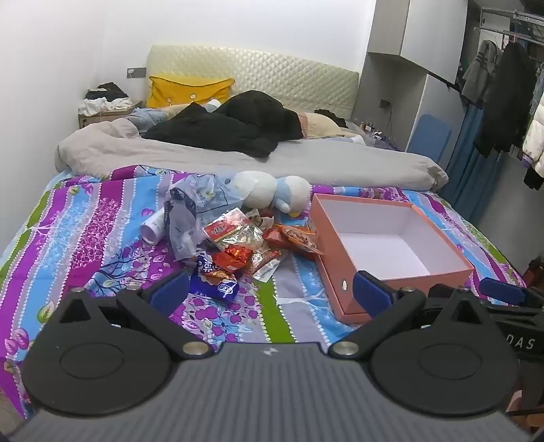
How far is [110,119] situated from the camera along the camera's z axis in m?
1.447

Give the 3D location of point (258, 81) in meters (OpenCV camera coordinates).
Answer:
(-0.102, -1.065, 1.861)

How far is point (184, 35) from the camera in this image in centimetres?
159.3

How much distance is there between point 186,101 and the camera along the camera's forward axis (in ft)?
5.483

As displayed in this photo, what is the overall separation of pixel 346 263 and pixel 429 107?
2.121 metres

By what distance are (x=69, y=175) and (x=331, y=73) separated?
6.732 feet

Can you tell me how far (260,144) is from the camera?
0.980 m

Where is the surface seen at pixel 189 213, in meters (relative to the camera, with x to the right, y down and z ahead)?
(-0.161, 0.000, 0.482)

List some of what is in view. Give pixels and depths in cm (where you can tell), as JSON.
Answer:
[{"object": "yellow pillow", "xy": [187, 90], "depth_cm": 165.5}, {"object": "grey duvet", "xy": [237, 159], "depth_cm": 91.6}, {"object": "bed", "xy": [101, 217], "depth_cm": 56.7}, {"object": "quilted headboard", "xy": [272, 74], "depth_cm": 185.3}, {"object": "rail", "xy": [524, 38]}]

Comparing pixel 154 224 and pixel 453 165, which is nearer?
pixel 154 224

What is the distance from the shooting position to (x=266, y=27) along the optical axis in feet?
5.538

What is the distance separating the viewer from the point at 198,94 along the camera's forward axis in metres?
1.682

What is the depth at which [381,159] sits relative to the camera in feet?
3.687

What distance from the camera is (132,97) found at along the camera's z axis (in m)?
1.774

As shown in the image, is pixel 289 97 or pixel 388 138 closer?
pixel 289 97

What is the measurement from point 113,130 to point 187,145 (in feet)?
1.147

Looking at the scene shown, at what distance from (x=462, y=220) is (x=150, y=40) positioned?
243.5cm

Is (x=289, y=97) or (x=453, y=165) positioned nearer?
(x=289, y=97)
